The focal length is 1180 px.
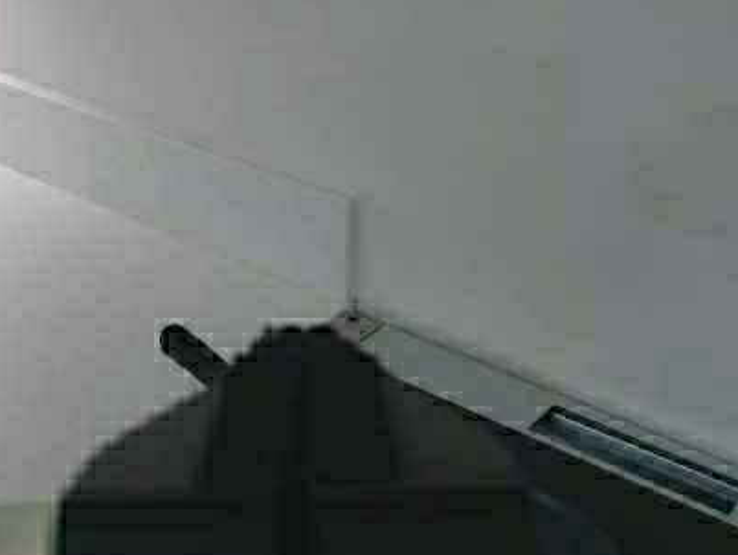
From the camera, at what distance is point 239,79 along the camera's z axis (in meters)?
1.00

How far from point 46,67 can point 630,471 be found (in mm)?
683

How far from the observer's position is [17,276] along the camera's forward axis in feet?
3.46

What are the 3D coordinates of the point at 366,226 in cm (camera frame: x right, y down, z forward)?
(-0.2, -4.2, 98.2)

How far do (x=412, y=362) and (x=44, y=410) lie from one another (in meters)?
0.29

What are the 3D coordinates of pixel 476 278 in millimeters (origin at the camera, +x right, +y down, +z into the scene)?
(84, 1, 933)

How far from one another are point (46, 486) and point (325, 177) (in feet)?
1.13

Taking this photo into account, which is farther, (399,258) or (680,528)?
(399,258)

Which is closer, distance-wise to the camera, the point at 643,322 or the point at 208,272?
the point at 643,322

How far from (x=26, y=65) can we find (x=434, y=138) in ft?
1.59

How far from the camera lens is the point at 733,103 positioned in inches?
29.63

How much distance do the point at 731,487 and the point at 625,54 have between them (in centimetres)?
31.1

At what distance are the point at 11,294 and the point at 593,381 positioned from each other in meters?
0.50

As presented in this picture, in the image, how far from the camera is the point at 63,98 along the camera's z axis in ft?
3.79

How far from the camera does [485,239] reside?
0.91 metres

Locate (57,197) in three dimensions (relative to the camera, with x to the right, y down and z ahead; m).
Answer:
(-0.315, -0.081, 1.195)

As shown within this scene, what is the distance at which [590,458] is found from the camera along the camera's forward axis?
0.85m

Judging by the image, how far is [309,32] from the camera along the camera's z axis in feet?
3.08

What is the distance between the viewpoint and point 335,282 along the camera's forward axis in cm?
101.7

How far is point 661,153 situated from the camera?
795 mm
